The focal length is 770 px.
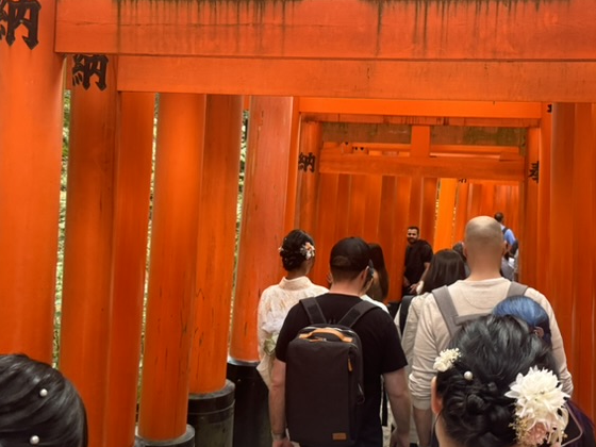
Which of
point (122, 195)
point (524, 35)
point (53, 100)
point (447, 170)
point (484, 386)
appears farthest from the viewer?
point (447, 170)

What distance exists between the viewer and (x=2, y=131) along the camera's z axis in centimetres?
403

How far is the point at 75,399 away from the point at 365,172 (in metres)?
10.4

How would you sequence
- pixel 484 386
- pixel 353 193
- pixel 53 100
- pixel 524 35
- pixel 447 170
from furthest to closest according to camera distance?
pixel 353 193 > pixel 447 170 > pixel 53 100 > pixel 524 35 > pixel 484 386

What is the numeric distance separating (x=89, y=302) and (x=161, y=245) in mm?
1238

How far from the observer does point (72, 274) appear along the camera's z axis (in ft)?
15.1

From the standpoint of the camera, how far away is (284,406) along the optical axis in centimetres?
376

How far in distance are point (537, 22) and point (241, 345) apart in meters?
5.36

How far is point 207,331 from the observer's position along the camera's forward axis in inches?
273

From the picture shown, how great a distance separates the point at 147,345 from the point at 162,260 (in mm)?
640

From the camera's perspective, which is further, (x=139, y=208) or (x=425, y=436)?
(x=139, y=208)

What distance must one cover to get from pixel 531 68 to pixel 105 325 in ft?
9.34

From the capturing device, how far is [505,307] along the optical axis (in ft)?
9.05

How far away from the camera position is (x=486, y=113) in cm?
831

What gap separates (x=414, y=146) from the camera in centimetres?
1173

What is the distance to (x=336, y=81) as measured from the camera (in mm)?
3730

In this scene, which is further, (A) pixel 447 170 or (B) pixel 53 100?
(A) pixel 447 170

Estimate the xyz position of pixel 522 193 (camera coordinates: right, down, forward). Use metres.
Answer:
(3.68, -0.50, 12.33)

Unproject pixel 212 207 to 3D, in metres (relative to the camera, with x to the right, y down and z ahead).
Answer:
(-0.77, -0.15, 7.11)

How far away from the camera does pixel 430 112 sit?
30.6 ft

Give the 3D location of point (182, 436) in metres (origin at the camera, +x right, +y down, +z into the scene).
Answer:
(-0.85, 1.59, 5.90)

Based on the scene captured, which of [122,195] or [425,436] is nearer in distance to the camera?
[425,436]

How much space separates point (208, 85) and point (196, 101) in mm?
1647
